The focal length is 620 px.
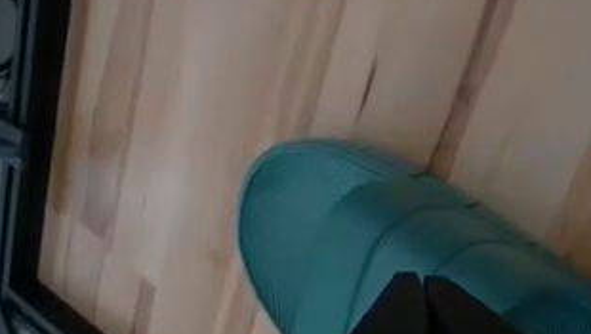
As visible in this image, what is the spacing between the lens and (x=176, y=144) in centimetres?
33.2

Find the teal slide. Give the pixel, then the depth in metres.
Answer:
(487, 268), 0.184 metres

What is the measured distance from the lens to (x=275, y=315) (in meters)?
0.267

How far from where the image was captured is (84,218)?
1.277 feet

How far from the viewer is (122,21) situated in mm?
347

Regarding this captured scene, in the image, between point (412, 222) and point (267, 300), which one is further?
point (267, 300)

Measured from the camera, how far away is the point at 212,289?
0.329 meters

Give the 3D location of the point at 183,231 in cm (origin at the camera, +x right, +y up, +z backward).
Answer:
(-5.8, -3.5, -33.7)

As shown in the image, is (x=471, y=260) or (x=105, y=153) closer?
(x=471, y=260)

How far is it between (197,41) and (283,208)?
0.107 m

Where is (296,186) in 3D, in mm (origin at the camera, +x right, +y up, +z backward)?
(1, -8, -252)

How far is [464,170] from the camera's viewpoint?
23.6cm

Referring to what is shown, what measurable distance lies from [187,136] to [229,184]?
0.118ft

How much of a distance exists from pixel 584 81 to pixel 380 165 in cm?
8.0

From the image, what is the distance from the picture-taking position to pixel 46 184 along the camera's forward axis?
406mm

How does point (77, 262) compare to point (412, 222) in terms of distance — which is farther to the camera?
point (77, 262)

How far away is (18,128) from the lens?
381mm

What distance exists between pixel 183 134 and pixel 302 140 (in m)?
0.094
